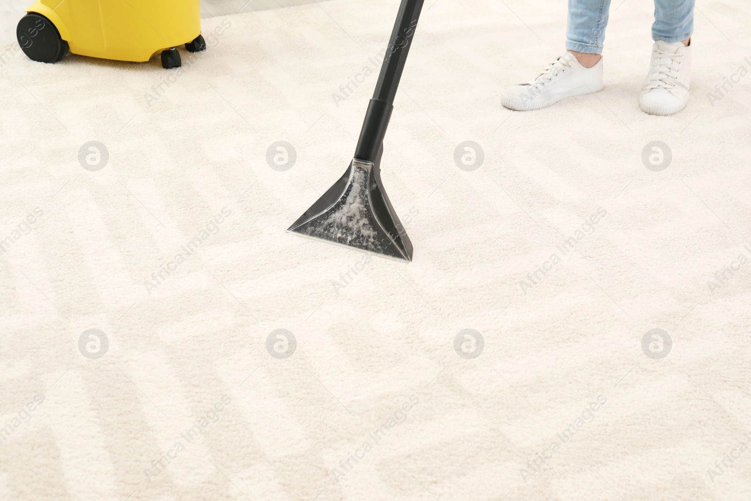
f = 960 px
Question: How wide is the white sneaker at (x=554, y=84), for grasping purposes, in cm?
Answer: I'd put it at 8 centimeters.

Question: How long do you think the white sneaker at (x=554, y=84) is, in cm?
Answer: Roughly 25 centimeters.

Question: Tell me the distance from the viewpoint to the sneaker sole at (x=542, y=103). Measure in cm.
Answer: Maybe 221 centimeters.

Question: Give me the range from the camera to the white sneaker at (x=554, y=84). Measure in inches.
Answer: Somewhere near 87 inches.

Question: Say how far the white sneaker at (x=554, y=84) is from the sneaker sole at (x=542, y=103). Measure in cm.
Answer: About 5 centimeters.

